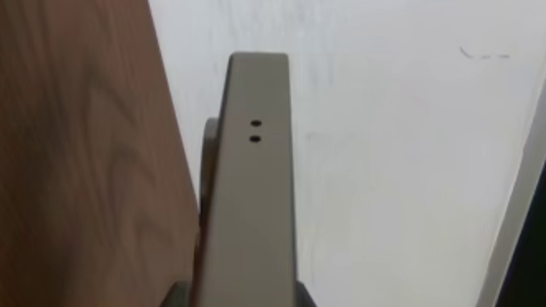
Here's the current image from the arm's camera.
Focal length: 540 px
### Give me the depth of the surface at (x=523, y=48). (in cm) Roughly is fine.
42 cm.

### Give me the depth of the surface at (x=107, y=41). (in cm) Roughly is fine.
46 cm.

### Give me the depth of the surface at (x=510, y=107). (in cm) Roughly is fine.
46 cm.

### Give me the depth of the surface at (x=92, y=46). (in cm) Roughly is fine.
44 cm.

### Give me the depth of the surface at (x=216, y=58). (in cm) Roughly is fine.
52 cm.

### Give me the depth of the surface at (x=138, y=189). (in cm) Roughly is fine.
56 cm.

